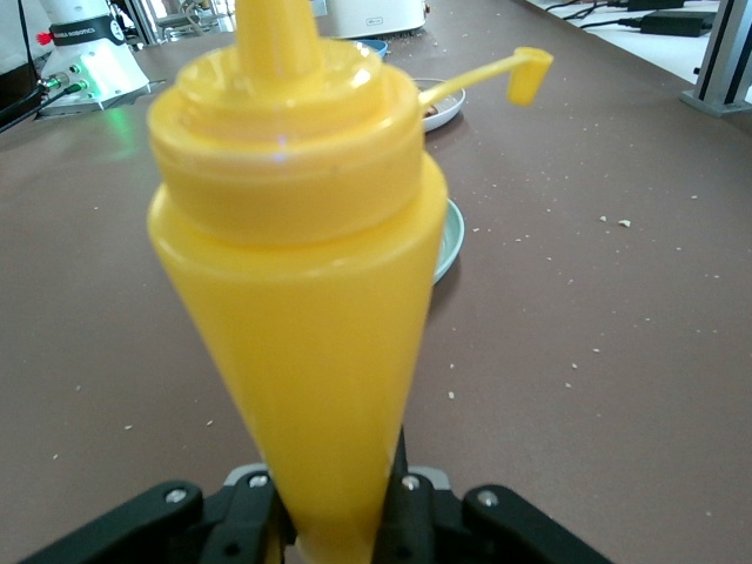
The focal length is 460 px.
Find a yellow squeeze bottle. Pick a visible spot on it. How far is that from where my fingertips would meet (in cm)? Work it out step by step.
Where the fingertips would meet: at (349, 449), depth ≈ 16.4 cm
Yellow squeeze bottle: at (296, 212), depth ≈ 5.6 cm
Forward = object depth - fingertip depth = 5.6 - 16.4 = -10.8 cm
Right of the fingertips ≈ 0.1 cm
Down from the fingertips ≈ -6.9 cm
Distance = sqrt(forward^2 + right^2 + down^2) = sqrt((-10.8)^2 + 0.1^2 + (-6.9)^2) = 12.8 cm
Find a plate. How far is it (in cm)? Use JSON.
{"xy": [437, 120], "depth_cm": 57.0}
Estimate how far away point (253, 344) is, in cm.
6.5
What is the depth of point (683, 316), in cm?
29.3
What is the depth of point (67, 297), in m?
0.406
